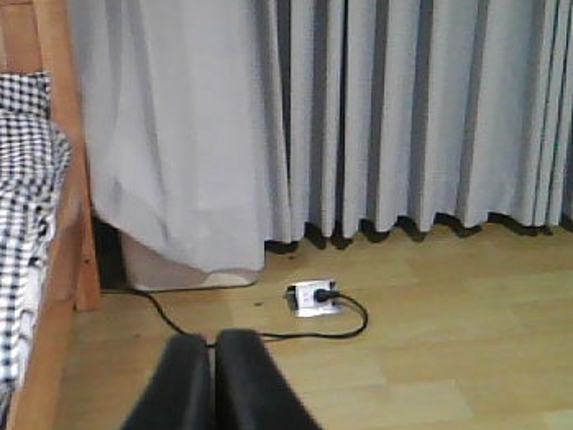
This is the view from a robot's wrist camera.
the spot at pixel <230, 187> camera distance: 183.9 cm
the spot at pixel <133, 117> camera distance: 175.3 cm
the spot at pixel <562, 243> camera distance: 214.5 cm
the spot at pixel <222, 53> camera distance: 175.8 cm
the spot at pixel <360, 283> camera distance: 196.8 cm
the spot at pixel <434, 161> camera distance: 207.4 cm
